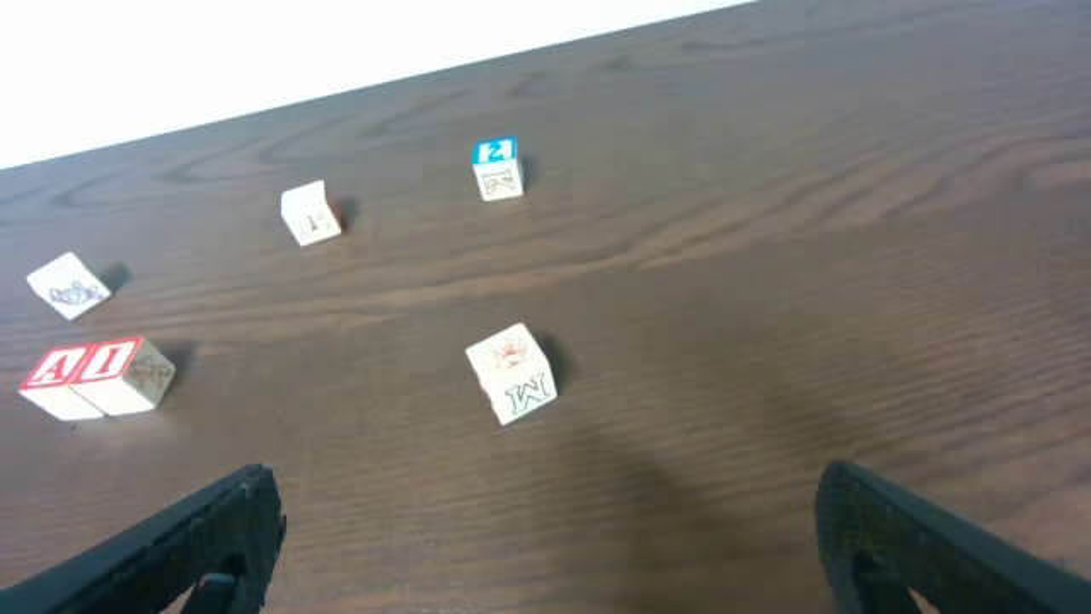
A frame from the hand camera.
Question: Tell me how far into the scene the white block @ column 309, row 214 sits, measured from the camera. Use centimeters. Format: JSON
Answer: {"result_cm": 37.6}

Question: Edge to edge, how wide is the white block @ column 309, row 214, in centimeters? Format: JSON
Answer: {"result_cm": 3.3}

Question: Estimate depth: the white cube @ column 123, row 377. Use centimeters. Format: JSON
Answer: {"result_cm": 29.1}

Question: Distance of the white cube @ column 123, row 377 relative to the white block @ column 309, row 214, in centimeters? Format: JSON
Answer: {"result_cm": 14.6}

